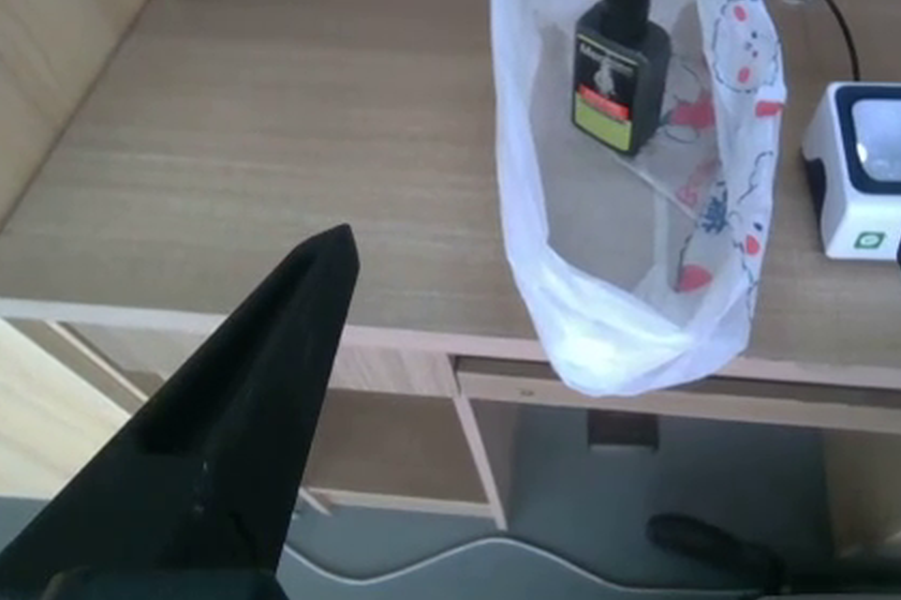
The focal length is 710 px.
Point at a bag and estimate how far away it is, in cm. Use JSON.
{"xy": [625, 305], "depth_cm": 35.2}
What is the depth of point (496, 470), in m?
0.83
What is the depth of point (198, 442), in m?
0.09
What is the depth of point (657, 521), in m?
1.01
